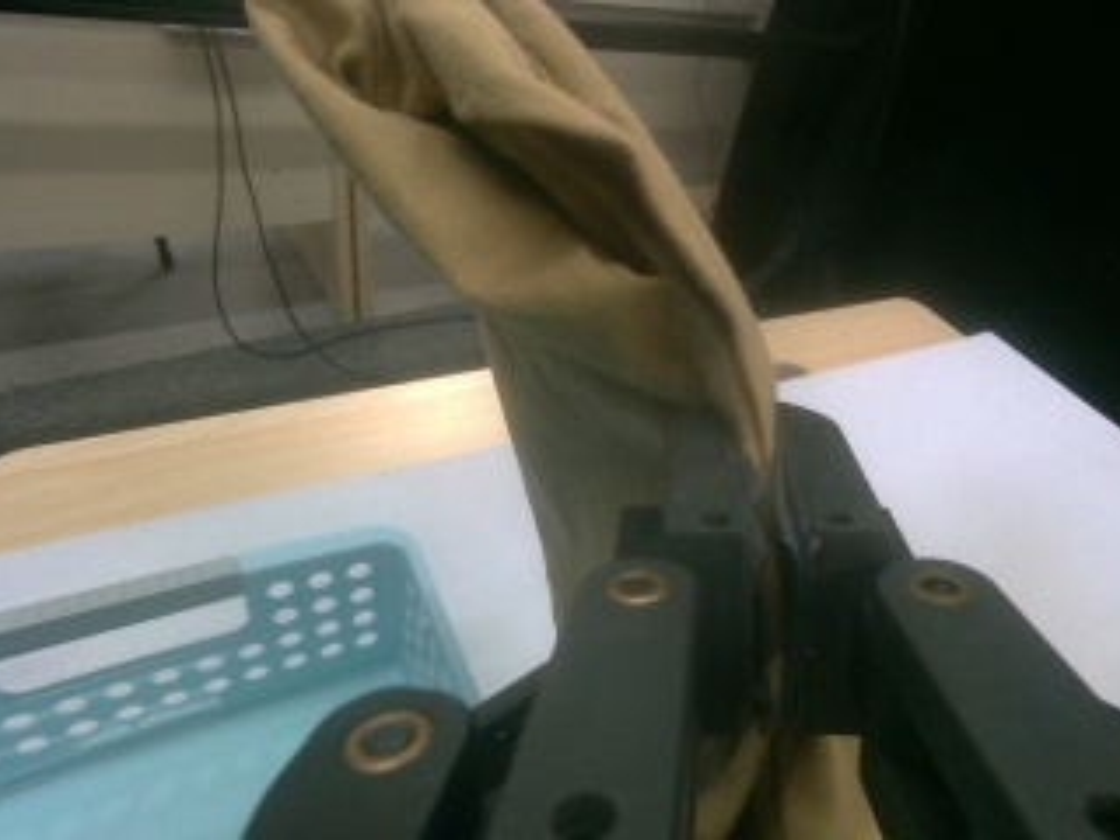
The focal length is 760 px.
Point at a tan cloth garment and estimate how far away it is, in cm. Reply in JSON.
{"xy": [477, 124], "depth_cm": 9.5}
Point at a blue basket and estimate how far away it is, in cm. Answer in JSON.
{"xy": [138, 747], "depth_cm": 30.8}
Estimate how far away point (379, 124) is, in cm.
9.7
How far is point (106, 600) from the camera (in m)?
0.27
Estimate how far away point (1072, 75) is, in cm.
111.5
